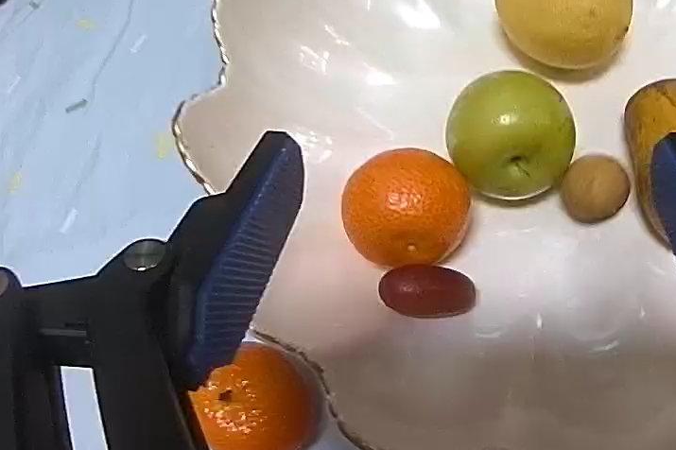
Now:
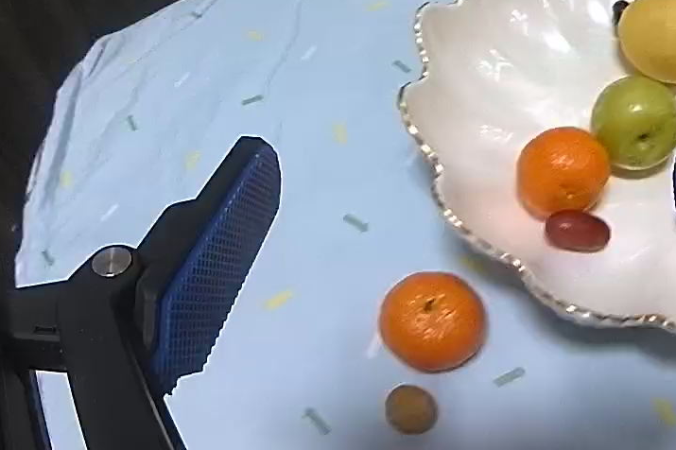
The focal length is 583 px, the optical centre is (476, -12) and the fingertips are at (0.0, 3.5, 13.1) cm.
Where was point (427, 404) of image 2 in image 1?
out of view
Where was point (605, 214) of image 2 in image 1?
[467, 265]
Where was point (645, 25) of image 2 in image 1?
out of view
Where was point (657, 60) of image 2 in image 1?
[544, 41]
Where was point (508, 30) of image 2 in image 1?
[347, 6]
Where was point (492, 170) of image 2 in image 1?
[313, 205]
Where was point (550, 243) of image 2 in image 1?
[391, 310]
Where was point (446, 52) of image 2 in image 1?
[255, 45]
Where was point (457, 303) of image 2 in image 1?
[268, 389]
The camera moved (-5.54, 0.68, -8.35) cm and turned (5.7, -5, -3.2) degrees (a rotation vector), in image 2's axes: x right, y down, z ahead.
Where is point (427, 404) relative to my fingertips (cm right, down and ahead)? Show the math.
Match in image 1: out of view, so can't triangulate
Estimated depth ~ 19.7 cm
Right of the camera ~ -2.0 cm
Down from the camera ~ 17.4 cm
From the fingertips = (right, down, depth) - fingertips = (-2.0, 17.4, 19.7) - (0.0, 3.5, 13.1) = (-2.0, 13.9, 6.6) cm
If I closed now, would that point be between the fingertips? no
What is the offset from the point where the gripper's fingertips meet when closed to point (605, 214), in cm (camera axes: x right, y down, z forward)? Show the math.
Match in image 1: (467, 265)
Lens distortion: noticeable, but triangulation still works here
Corrected for the turn = (467, 265) rotated by (-5.7, 5, 3.2) degrees = (501, 341)
Parallax in y = 341 - 214 = 127 px
Pixels from centre = 341 - (-12) = 353 px
Depth = (focal length * move down - pixels from centre * move ahead) / parallax = (583 * 0.68 - 353 * (-8.35)) / 127 = (396.44 - (-2947.55)) / 127 = 3343.99 / 127 = 26.3 cm
Right of the camera ~ 6.3 cm
Down from the camera ~ 11.0 cm
From the fingertips = (right, down, depth) - fingertips = (6.3, 11.0, 26.3) - (0.0, 3.5, 13.1) = (6.3, 7.5, 13.2) cm
If I closed now, would that point be between the fingertips? no
